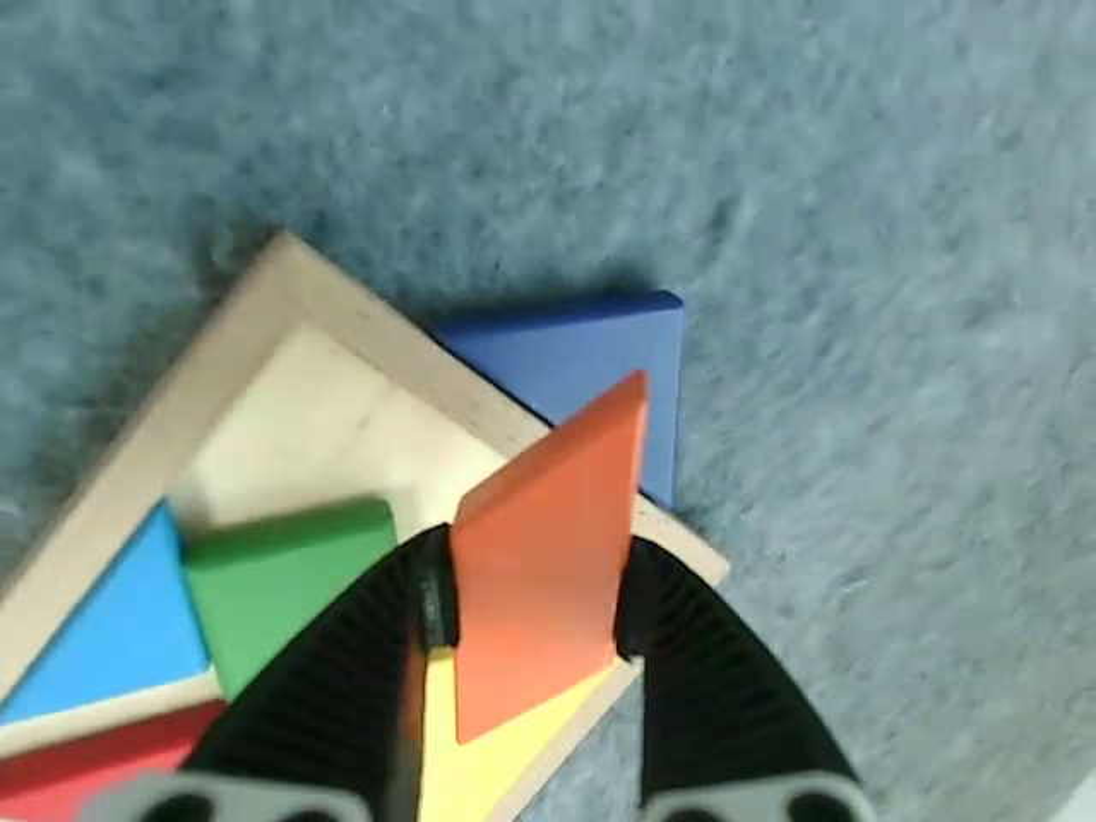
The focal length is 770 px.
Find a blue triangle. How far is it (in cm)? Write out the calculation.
Pixel: (553, 358)
Edges: (549, 420), (638, 297)
Size in the image = sqrt((638 - 549)^2 + (420 - 297)^2) = 152 px
Real size ≈ 2.8 cm
Depth = focal length * real size / size in the image = 770 * 2.8 / 152 = 14.2 cm
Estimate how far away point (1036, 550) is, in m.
0.247
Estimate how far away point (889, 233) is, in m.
0.170
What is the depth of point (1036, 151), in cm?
17.8
